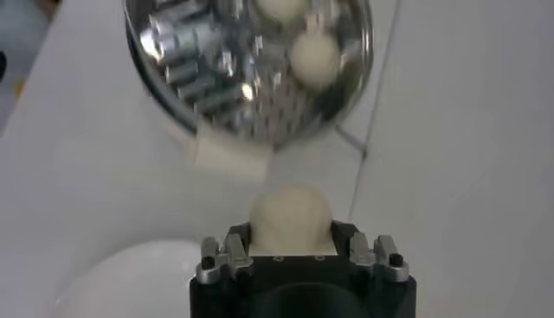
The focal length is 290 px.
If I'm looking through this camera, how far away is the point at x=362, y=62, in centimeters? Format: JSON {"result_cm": 37}
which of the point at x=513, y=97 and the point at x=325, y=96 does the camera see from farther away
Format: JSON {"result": "point at x=513, y=97"}
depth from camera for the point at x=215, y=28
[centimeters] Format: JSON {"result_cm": 36}
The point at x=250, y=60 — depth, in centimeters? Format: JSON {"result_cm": 38}
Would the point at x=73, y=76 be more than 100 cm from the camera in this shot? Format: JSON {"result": false}
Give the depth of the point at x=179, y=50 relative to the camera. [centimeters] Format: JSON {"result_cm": 34}
